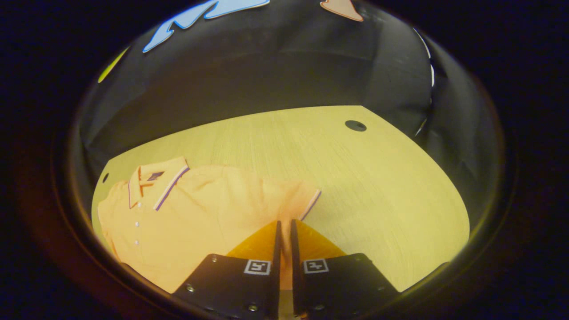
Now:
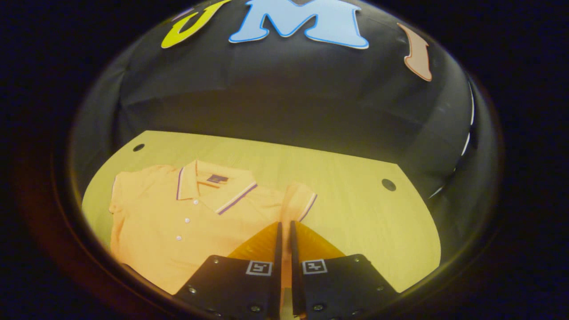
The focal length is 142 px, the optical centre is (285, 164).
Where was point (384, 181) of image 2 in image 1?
[348, 123]
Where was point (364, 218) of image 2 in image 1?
[331, 171]
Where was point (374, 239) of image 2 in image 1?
[357, 198]
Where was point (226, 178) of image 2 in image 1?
[162, 172]
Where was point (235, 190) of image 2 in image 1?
[168, 180]
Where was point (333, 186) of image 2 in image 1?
[276, 142]
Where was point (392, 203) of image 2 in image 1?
[365, 144]
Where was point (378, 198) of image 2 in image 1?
[345, 142]
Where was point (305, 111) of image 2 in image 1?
[224, 77]
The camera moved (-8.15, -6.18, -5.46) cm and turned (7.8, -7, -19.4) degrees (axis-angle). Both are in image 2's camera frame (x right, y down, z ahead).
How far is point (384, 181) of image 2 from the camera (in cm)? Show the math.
Same point in image 1: (348, 123)
Lens distortion: too large to triangulate
Depth ≈ 32.8 cm
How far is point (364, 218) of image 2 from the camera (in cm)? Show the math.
Same point in image 1: (331, 171)
Lens distortion: too large to triangulate
Depth ≈ 22.7 cm
